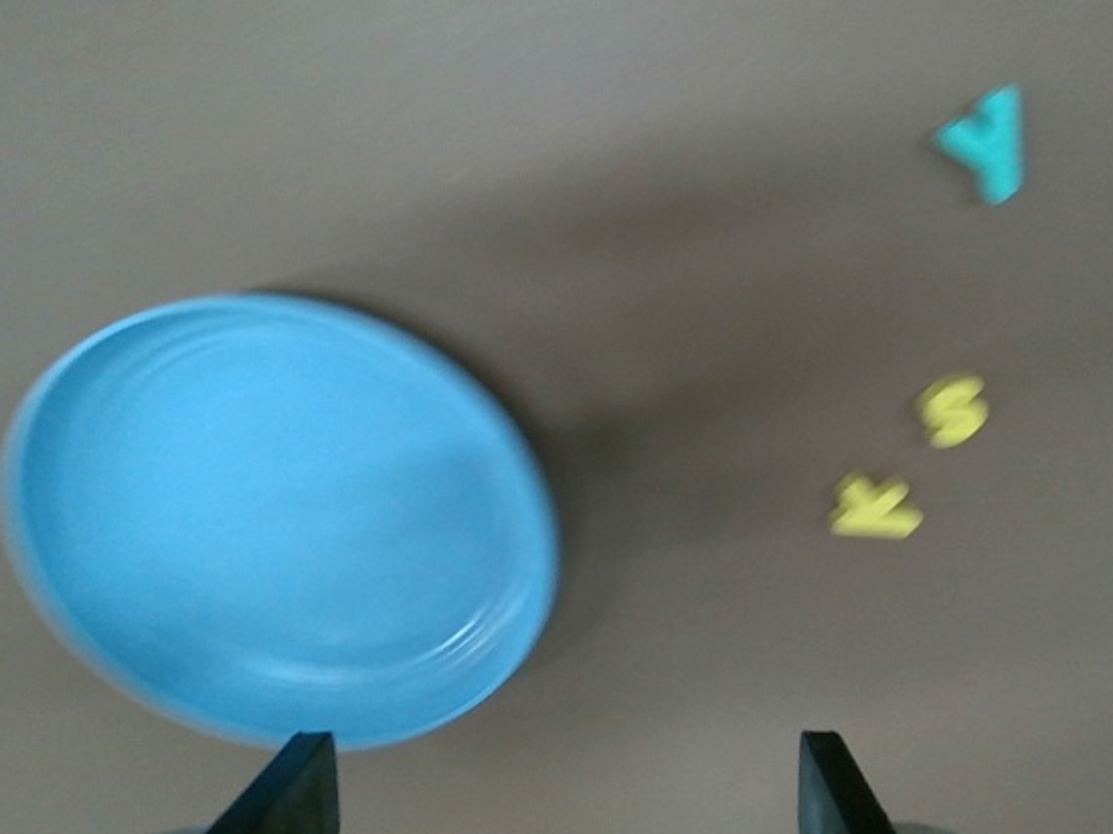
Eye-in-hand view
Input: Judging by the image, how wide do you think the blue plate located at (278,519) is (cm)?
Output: 20 cm
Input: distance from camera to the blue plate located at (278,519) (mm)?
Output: 311 mm
